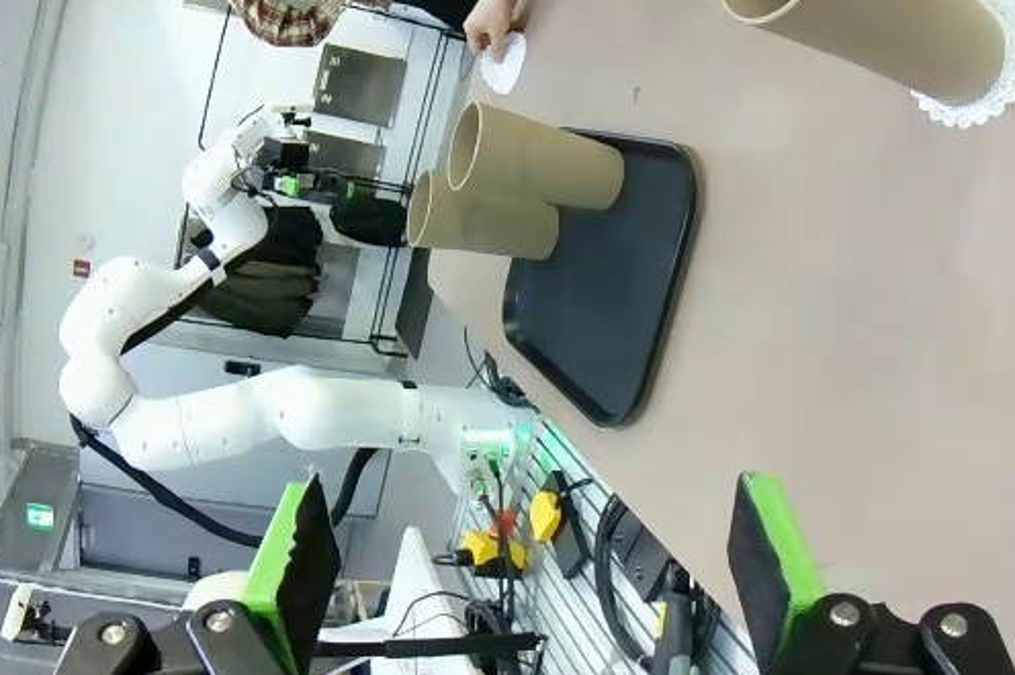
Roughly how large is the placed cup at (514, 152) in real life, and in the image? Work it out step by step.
Real size ≈ 17.1 cm
Edge pixels: (451, 143), (623, 170)
Size in the image = √((623 − 451)² + (170 − 143)²) = 174 px
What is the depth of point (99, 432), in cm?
102.1
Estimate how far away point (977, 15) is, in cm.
31.9
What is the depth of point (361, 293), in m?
4.628
